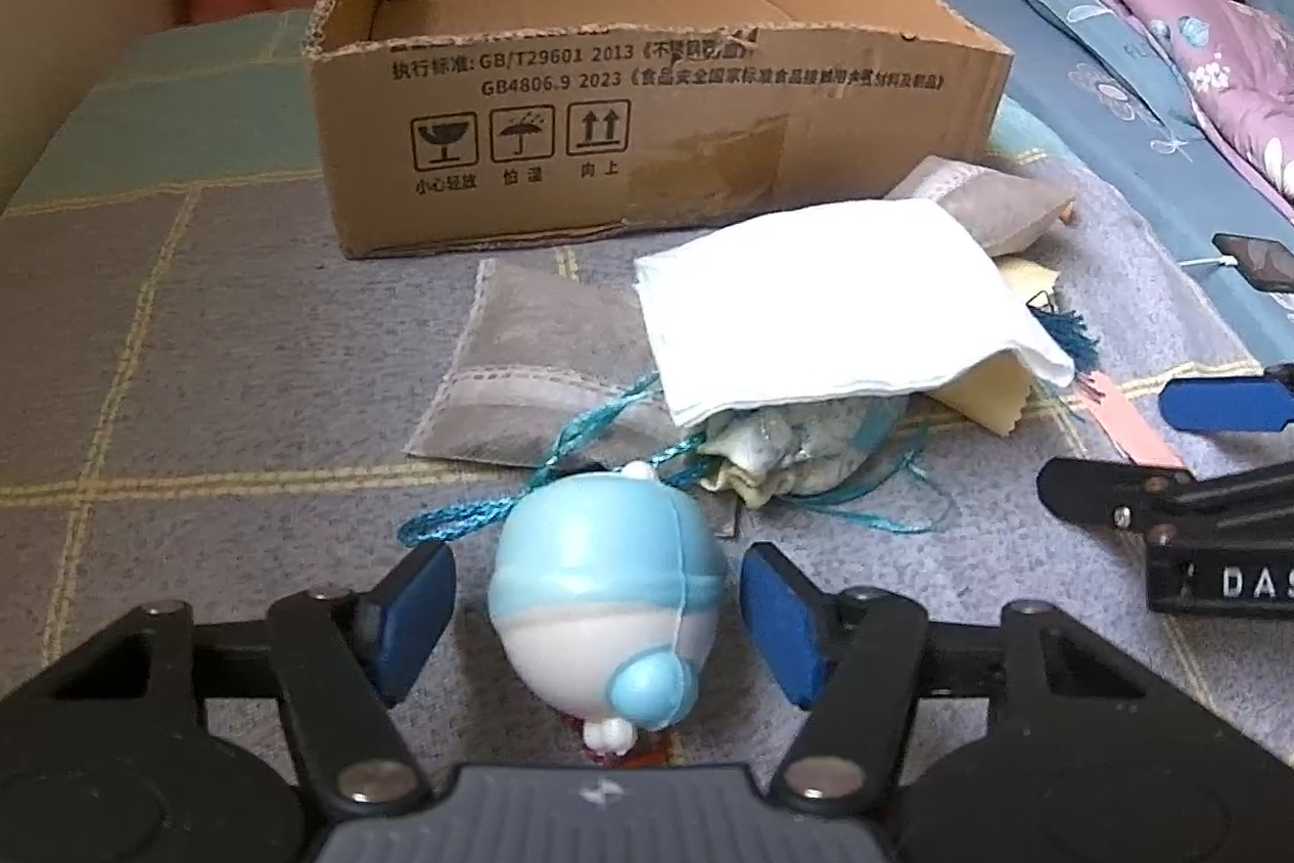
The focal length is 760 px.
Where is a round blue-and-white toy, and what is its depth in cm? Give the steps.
Pixel: (611, 568)
Endpoints: (511, 664), (715, 540)
Size in the image = √((715 - 511)² + (664 - 540)²) = 239 px
True size ≈ 4.5 cm
Distance = focal length · true size / size in the image = 760 · 4.5 / 239 = 14.3 cm
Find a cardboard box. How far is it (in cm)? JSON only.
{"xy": [560, 64], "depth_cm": 21.4}
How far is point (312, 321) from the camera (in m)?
0.230
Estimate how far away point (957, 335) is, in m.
0.166
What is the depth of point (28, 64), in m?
0.314
